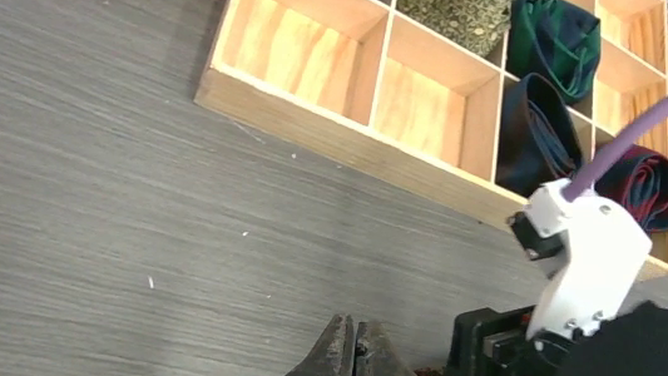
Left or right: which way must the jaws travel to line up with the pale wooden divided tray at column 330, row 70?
Looks like left.
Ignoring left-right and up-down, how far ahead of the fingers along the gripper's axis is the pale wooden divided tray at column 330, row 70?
Something like 30.8 centimetres.
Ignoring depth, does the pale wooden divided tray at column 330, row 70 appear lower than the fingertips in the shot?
No.
